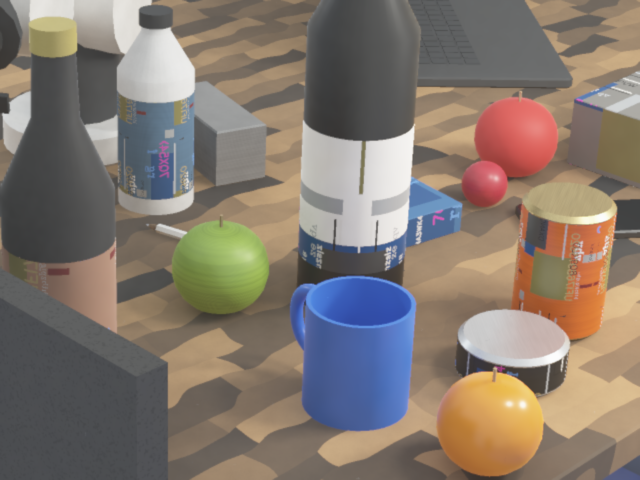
The ball at [484, 184] lies at roughly 1.54 metres from the camera.
The laptop at [485, 46] lies at roughly 1.94 metres from the camera.
The can at [564, 256] lies at roughly 1.30 metres from the camera.
The spot at pixel [538, 465] lies at roughly 1.18 metres from the camera.
The bottle at [155, 119] lies at roughly 1.48 metres from the camera.
The spot at pixel [615, 236] lies at roughly 1.51 metres from the camera.
As for the spot at pixel [143, 181] and the spot at pixel [219, 80], the farther away is the spot at pixel [219, 80].
The distance from the camera to the spot at pixel [417, 181] is 1.54 metres.
